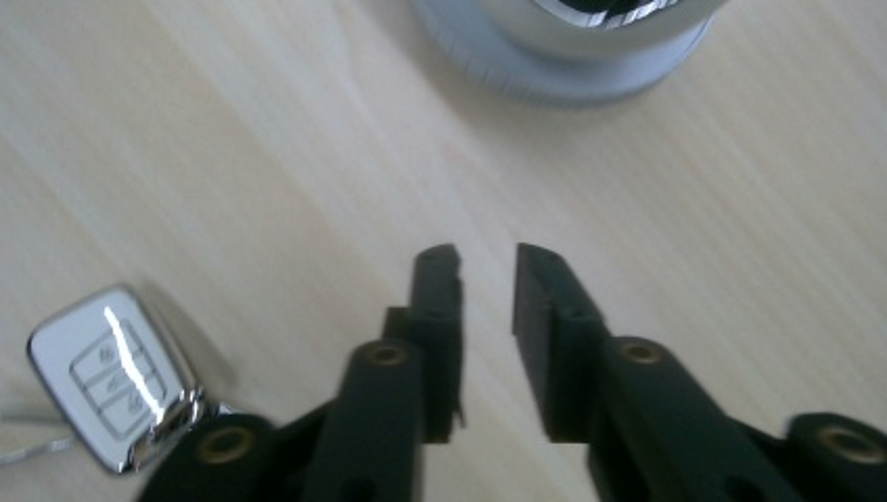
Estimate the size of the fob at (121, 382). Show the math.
Actual size ~ 6.1 cm
Opposite edges: (72, 308), (160, 441)
Apparent size = sqrt((160 - 72)**2 + (441 - 308)**2) = 159 px
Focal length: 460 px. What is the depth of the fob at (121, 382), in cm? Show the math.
Distance = focal length * actual size / apparent size = 460 * 6.1 / 159 = 17.6 cm
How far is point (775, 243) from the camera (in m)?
0.23
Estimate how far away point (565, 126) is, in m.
0.23
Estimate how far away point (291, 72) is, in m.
0.21
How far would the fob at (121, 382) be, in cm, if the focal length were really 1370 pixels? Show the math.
Distance = focal length * actual size / apparent size = 1370 * 6.1 / 159 = 52.6 cm
